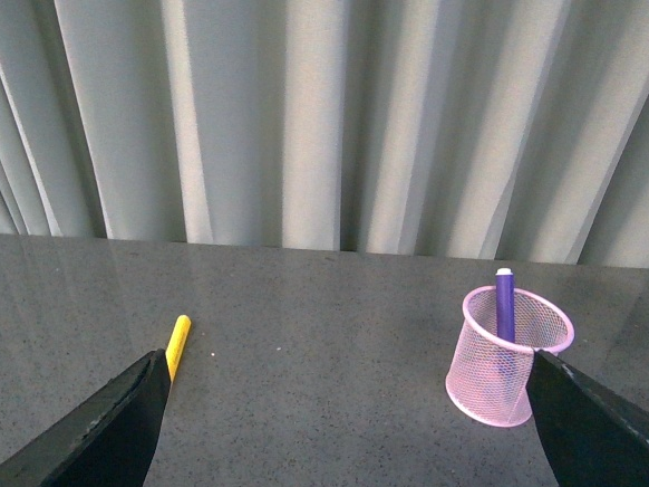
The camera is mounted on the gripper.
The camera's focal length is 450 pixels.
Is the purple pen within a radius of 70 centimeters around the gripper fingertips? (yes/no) Yes.
